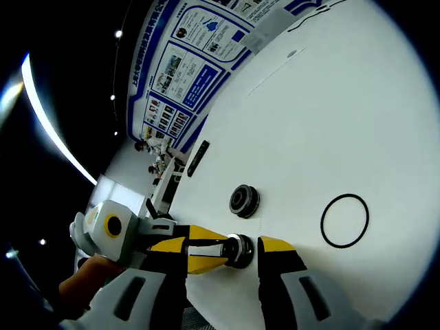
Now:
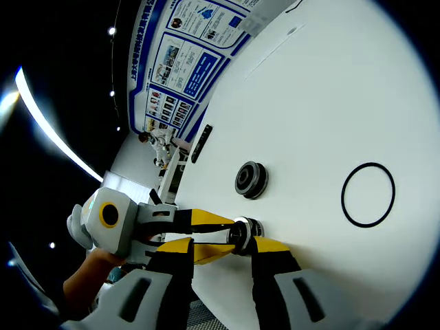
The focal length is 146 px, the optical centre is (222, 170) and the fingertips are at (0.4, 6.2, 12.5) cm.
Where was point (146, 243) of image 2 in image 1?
[145, 253]
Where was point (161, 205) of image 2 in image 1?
[160, 219]
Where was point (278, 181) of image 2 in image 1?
[269, 203]
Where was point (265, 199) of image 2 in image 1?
[256, 219]
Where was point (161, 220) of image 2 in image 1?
[161, 233]
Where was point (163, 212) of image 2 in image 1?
[162, 225]
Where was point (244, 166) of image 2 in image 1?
[238, 188]
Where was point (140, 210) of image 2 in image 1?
[140, 223]
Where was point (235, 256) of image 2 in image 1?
[227, 268]
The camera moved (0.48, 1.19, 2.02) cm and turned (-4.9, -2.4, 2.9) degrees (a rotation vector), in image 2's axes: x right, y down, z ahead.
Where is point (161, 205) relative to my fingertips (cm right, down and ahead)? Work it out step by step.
Match in image 1: (160, 219)
Lens distortion: too large to triangulate
Depth ≈ 17.2 cm
Right of the camera ≈ -7.9 cm
Down from the camera ≈ 4.5 cm
Offset = (right, down, depth) − fingertips = (-7.9, 4.5, 17.2) − (0.4, 6.2, 12.5) = (-8.3, -1.7, 4.7) cm
Would closing now pinch that exact spot? no
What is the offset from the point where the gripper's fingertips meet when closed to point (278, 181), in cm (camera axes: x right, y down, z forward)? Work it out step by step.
Match in image 1: (269, 203)
Lens distortion: small
Corrected for the turn = (269, 203) rotated by (4.9, 2.4, -2.9) degrees = (276, 188)
Shift in y = 188 − 181 = 7 px, too small to triangulate
Depth ≈ 14.5 cm
Right of the camera ≈ 5.9 cm
Down from the camera ≈ 1.1 cm
Offset = (right, down, depth) − fingertips = (5.9, 1.1, 14.5) − (0.4, 6.2, 12.5) = (5.5, -5.1, 2.0) cm
Would closing now pinch that exact spot? no
